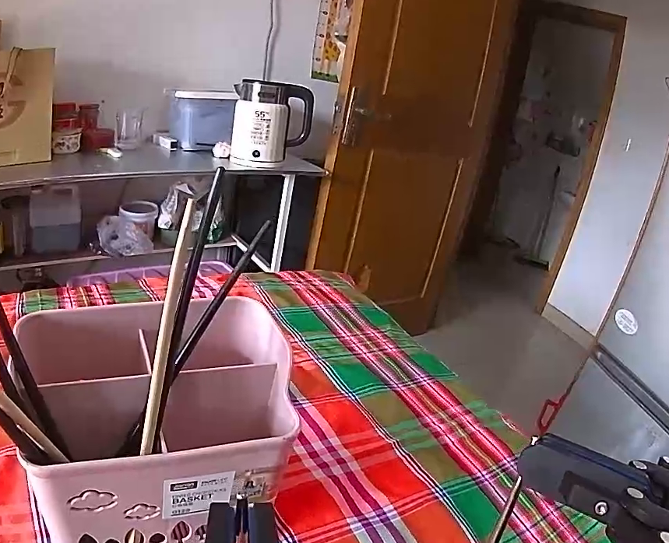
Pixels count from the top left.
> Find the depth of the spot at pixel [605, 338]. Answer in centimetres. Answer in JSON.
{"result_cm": 95.8}
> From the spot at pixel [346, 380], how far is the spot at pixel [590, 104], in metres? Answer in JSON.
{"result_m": 3.592}
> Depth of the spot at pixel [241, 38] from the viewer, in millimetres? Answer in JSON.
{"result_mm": 1509}
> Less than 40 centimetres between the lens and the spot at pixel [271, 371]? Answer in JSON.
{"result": true}
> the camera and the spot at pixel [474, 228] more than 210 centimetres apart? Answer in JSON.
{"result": true}
